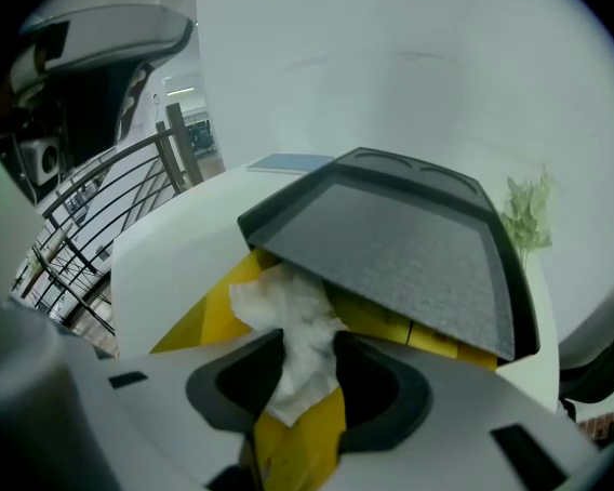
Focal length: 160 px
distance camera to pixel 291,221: 13.8 cm
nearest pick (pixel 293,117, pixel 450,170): Pixel 450,170
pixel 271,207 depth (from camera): 13.4 cm
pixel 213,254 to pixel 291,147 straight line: 48.7 cm
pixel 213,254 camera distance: 20.1 cm
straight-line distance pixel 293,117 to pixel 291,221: 50.0 cm
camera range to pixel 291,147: 52.6 cm
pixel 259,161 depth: 46.6 cm
